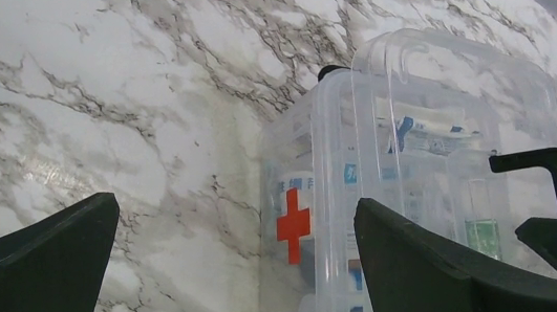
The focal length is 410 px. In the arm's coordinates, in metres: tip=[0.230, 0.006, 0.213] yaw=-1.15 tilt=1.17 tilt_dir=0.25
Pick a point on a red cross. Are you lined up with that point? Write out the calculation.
Red cross: pixel (294, 224)
Going straight down, the gripper lands at: (148, 241)
Offset right in the image: about 0.098 m
Offset up in the image: about 0.010 m
Image right, in the arm's axes = (cos(yaw), sin(yaw)) = (cos(-1.15), sin(-1.15)) = (0.408, -0.913)
Image up, in the arm's axes = (-sin(yaw), cos(yaw)) = (0.913, 0.408)
Move = offset right * image right + offset up * image up = 0.098 * (0.408, -0.913) + 0.010 * (0.913, 0.408) = (0.049, -0.085) m
New position = tip + move = (0.230, 0.006) + (0.049, -0.085) = (0.279, -0.079) m
Distance to move = sqrt(0.049^2 + (-0.085)^2) = 0.098 m
Lined up (within 0.02 m)? 0.098 >= 0.02, so no
